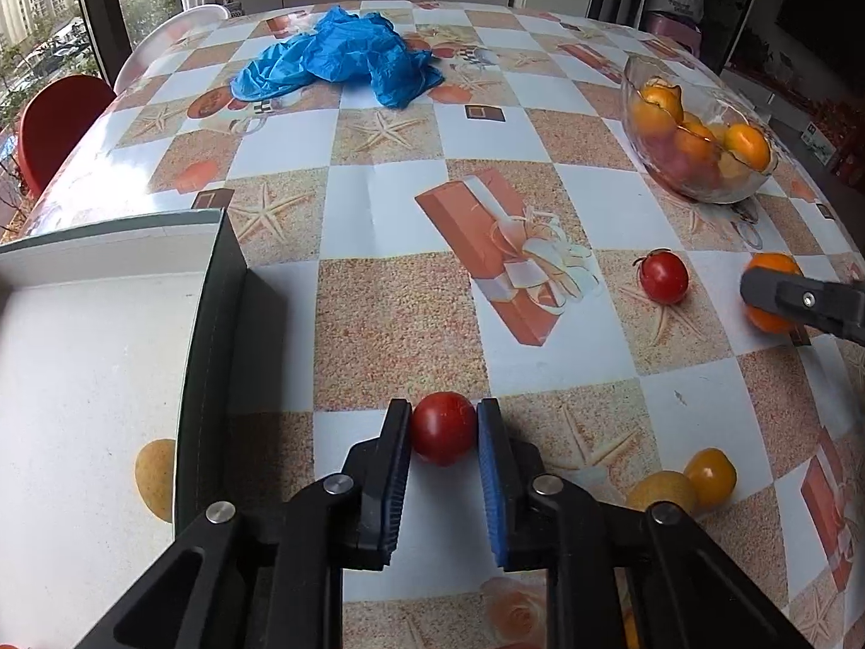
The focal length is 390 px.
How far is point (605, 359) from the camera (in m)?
0.14
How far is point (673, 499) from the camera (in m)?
0.10
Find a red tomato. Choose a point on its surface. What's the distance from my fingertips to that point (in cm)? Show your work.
Where the fingertips would meet: pixel (444, 412), depth: about 13.1 cm
Red tomato: pixel (443, 436), depth: about 10.8 cm
Ahead = object depth - fingertip depth = 10.8 - 13.1 = -2.3 cm
Right of the fingertips: about 0.0 cm
Down from the fingertips: about 0.1 cm
Total distance = sqrt(ahead^2 + right^2 + down^2) = sqrt((-2.3)^2 + 0.0^2 + 0.1^2) = 2.3 cm
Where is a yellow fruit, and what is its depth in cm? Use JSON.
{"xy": [156, 479], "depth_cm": 8.5}
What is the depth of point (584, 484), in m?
0.12
